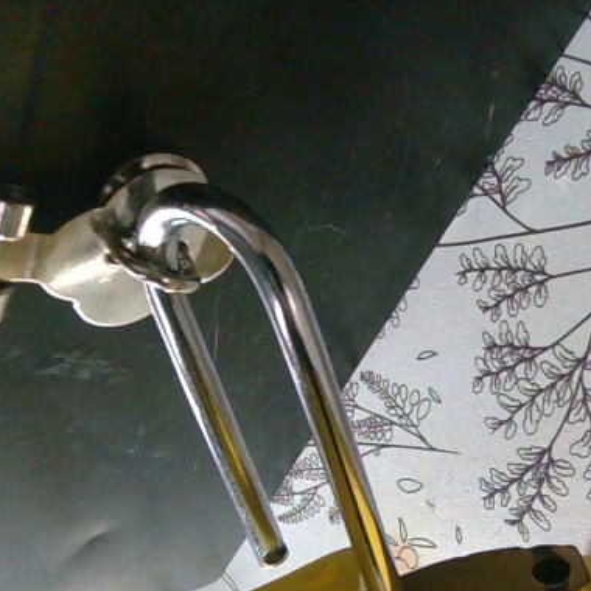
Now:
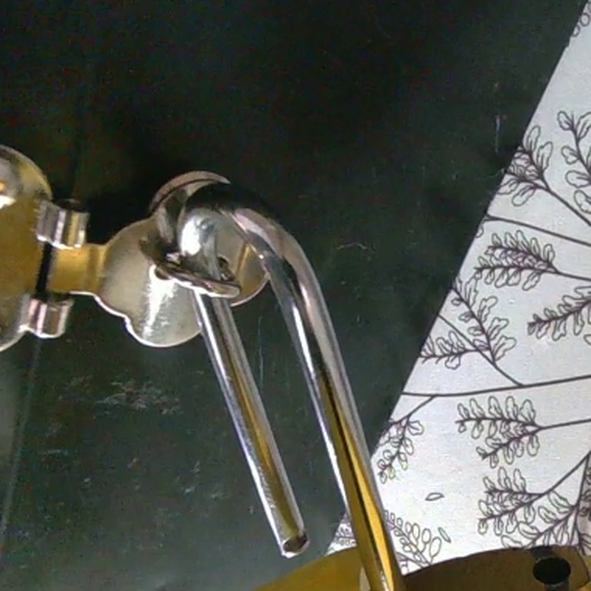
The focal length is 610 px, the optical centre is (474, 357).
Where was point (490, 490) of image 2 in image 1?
[489, 346]
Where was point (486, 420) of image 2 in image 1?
[490, 270]
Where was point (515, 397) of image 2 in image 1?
[525, 244]
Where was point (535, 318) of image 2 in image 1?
[555, 156]
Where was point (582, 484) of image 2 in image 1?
out of view
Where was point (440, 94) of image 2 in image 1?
out of view
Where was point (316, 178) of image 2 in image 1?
moved
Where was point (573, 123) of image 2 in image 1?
out of view
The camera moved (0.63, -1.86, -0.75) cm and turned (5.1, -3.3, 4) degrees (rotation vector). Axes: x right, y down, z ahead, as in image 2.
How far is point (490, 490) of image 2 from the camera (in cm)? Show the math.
In image 1: (489, 346)
Lens distortion: small
Without the rotation = (489, 346) rotated by (-5.1, 3.3, -4) degrees = (525, 398)
Shift in y = 398 − 490 = -92 px
Pixels from centre = 398 − 357 = 41 px
Depth = (focal length × move down − pixels from centre × move ahead) ÷ shift = (610 × (-1.86) − 41 × (-0.75)) ÷ (-92) = (-1134.6 − (-30.75)) ÷ (-92) = -1103.85 ÷ (-92) = 12.0 cm
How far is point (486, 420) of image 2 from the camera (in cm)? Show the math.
In image 1: (490, 270)
Lens distortion: small
Without the rotation = (490, 270) rotated by (-5.1, 3.3, -4) degrees = (521, 323)
Shift in y = 323 − 420 = -97 px
Pixels from centre = 323 − 357 = -34 px
Depth = (focal length × move down − pixels from centre × move ahead) ÷ shift = (610 × (-1.86) − (-34) × (-0.75)) ÷ (-97) = (-1134.6 − 25.5) ÷ (-97) = -1160.1 ÷ (-97) = 12.0 cm
